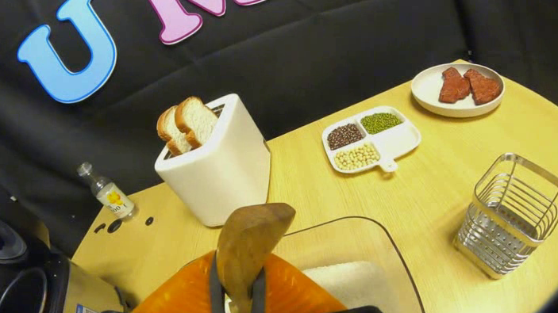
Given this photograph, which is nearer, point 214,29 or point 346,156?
point 346,156

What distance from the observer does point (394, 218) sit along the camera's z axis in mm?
291

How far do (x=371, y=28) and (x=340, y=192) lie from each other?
493 millimetres

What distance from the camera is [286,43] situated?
0.548m

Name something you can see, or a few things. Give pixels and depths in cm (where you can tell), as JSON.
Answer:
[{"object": "toaster", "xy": [217, 173], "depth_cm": 33.9}, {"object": "wooden spoon", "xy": [246, 243], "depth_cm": 10.1}, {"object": "empty wire holder", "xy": [511, 214]}]

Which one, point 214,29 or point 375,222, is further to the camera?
point 214,29

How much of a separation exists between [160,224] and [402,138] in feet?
1.610

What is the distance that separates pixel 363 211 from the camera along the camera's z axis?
12.76 inches

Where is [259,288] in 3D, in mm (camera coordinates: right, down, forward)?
(-6, 67, 99)

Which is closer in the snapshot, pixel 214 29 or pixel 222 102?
pixel 222 102

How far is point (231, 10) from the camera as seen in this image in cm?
48.5

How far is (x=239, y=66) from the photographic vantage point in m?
0.561

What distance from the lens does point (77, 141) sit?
0.573 m

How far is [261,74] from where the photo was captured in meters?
0.582

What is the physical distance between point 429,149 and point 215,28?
20.57 inches

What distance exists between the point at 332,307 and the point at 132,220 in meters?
0.565

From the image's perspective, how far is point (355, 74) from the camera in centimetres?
61.6

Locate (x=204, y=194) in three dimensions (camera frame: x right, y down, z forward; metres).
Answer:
(-0.110, 0.066, 0.365)
